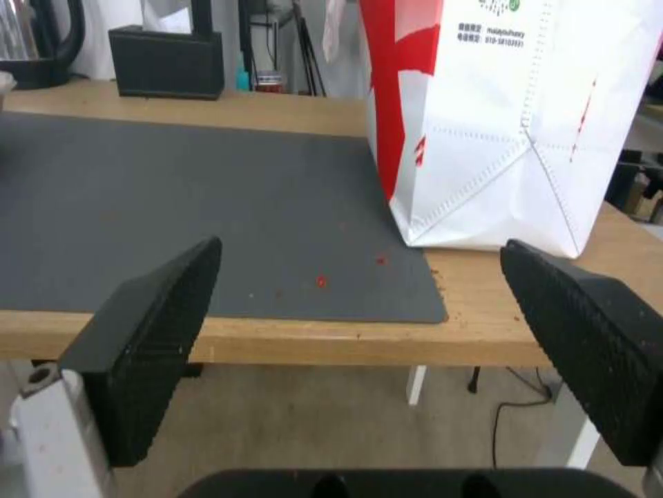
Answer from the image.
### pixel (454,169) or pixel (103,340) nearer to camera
Pixel (103,340).

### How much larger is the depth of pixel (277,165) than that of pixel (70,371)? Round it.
43 centimeters.

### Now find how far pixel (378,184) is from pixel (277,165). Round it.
15 centimeters.

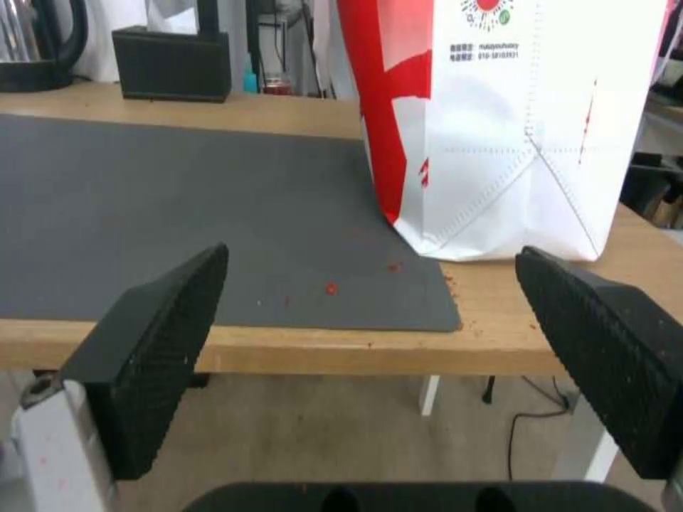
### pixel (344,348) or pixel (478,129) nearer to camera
Pixel (344,348).

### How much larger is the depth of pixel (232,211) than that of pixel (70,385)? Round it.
33 centimeters.

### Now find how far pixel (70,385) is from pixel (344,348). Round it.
20 centimeters.

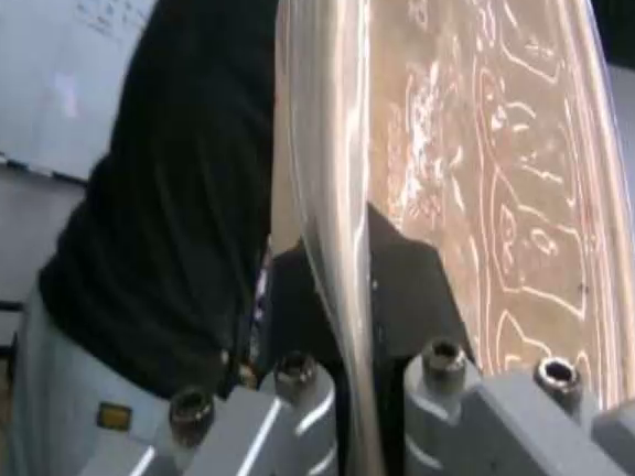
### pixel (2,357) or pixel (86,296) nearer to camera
Pixel (86,296).

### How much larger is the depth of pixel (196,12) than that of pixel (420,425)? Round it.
73 centimeters.

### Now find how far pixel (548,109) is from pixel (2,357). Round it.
280 centimeters.

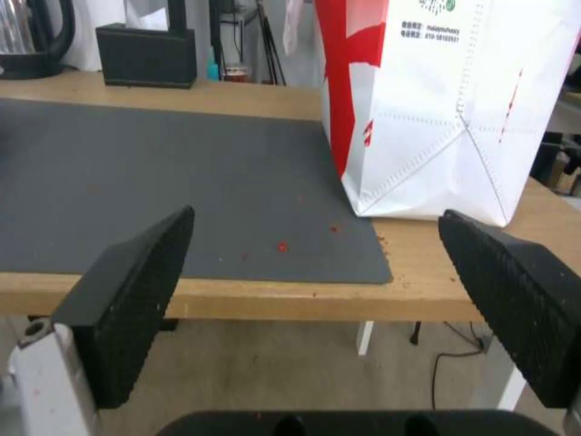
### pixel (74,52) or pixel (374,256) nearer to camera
Pixel (374,256).

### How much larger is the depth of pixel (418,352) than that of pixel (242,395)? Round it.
28 centimeters.

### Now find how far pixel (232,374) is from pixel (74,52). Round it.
91 centimeters.

